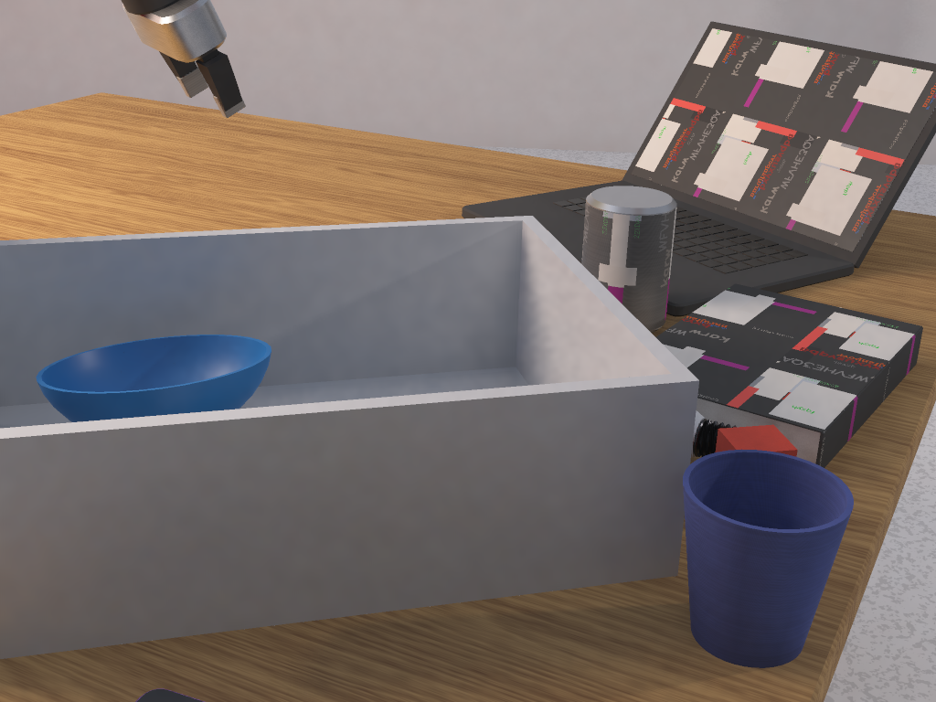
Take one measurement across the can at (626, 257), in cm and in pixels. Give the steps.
Actual size ≈ 7.2 cm
Edge pixels: (582, 253), (671, 262)
Size in pixels = √((671 − 582)² + (262 − 253)²) = 89 px
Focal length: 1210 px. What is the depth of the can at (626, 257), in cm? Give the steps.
Depth = focal length × actual size / size in pixels = 1210 × 7.2 / 89 = 97.9 cm
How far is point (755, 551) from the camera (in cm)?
56.7
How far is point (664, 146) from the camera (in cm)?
138.7
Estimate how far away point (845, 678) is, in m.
1.583
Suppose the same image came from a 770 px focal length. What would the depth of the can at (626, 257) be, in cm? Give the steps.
Depth = focal length × actual size / size in pixels = 770 × 7.2 / 89 = 62.3 cm
